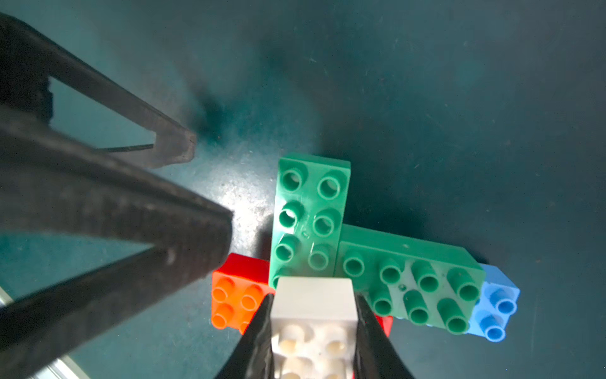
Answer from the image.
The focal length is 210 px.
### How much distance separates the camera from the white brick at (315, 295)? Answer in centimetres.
7.9 cm.

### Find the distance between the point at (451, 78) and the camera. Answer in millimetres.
122 mm.

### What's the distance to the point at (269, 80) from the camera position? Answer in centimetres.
13.5 cm.

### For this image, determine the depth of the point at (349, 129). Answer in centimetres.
13.3 cm.

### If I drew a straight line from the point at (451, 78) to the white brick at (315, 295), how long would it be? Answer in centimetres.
13.2 cm.

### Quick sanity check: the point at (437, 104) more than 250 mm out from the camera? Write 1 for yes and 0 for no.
0

